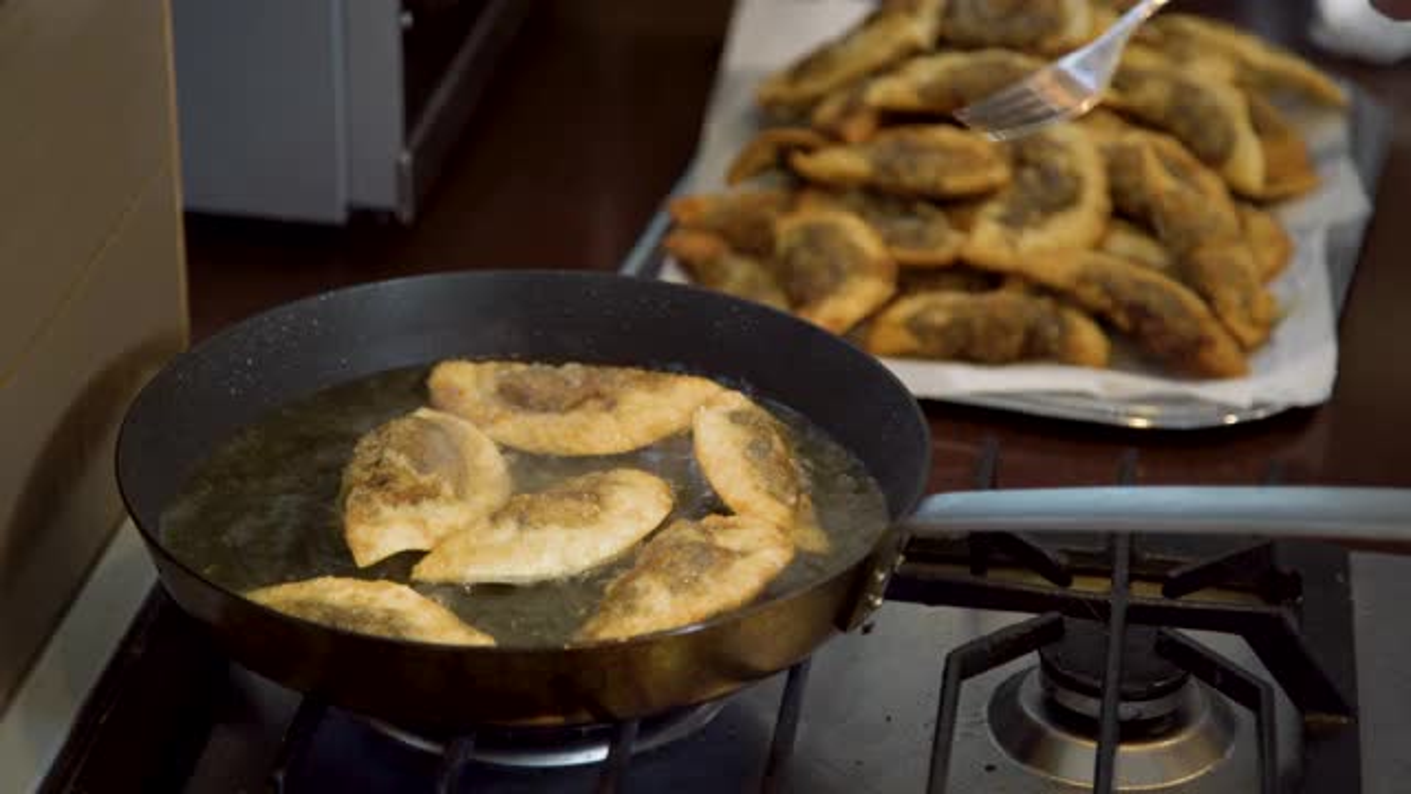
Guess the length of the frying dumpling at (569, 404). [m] 0.10 meters
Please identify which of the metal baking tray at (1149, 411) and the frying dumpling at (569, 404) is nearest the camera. the frying dumpling
